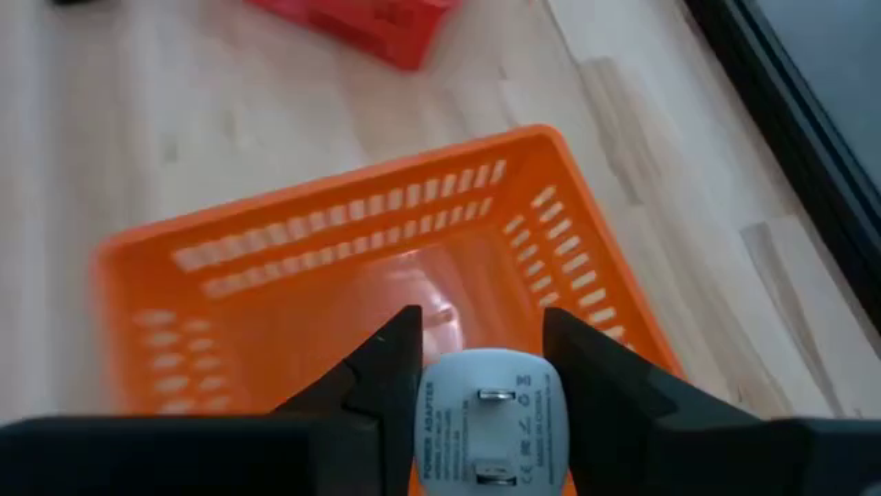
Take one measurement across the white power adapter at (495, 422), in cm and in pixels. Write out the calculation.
Real size ≈ 2.7 cm
Opposite edges: (416, 422), (567, 422)
Size in the image = 567 − 416 = 151 px
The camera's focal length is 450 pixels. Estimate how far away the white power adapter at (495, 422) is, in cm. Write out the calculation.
Distance = focal length × real size ÷ size in the image = 450 × 2.7 ÷ 151 = 8.0 cm
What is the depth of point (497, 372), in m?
0.083
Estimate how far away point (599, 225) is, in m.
0.154
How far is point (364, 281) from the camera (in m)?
0.188
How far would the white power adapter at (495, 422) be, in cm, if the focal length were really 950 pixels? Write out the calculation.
Distance = focal length × real size ÷ size in the image = 950 × 2.7 ÷ 151 = 17.0 cm
